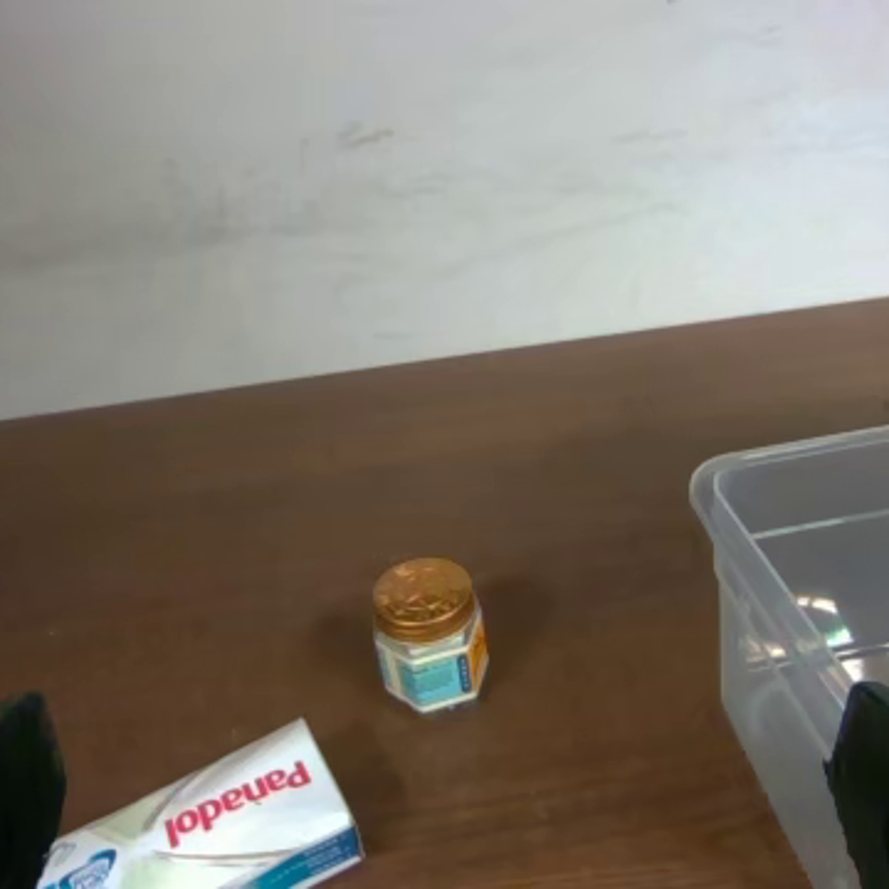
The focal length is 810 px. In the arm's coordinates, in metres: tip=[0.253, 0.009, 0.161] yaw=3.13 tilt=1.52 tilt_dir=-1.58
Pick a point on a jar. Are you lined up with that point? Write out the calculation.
Jar: pixel (433, 655)
Where the gripper would land if it went straight down: below the picture
Gap right in the picture ≈ -0.024 m
Gap up in the picture ≈ 0.163 m
Picture right, in the arm's axes = (cos(yaw), sin(yaw)) = (cos(3.13), sin(3.13)) = (-1.000, 0.012)
Picture up, in the arm's axes = (-sin(yaw), cos(yaw)) = (-0.012, -1.000)
Move = gap right × picture right + gap up × picture up = -0.024 × (-1.000, 0.012) + 0.163 × (-0.012, -1.000) = (0.022, -0.163) m
New position = tip + move = (0.253, 0.009) + (0.022, -0.163) = (0.275, -0.154) m
Distance to move = √(0.022² + (-0.163)²) = 0.164 m
Lined up (within 0.02 m)? 0.164 ≥ 0.02, so no
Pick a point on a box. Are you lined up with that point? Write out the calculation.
Box: pixel (245, 826)
Where the gripper would land if it went straight down: below the picture
Gap right in the picture ≈ -0.085 m
Gap up in the picture ≈ 0.100 m
Picture right, in the arm's axes = (cos(yaw), sin(yaw)) = (cos(3.13), sin(3.13)) = (-1.000, 0.012)
Picture up, in the arm's axes = (-sin(yaw), cos(yaw)) = (-0.012, -1.000)
Move = gap right × picture right + gap up × picture up = -0.085 × (-1.000, 0.012) + 0.100 × (-0.012, -1.000) = (0.084, -0.101) m
New position = tip + move = (0.253, 0.009) + (0.084, -0.101) = (0.337, -0.092) m
Distance to move = √(0.084² + (-0.101)²) = 0.131 m
Lined up (within 0.02 m)? 0.131 ≥ 0.02, so no
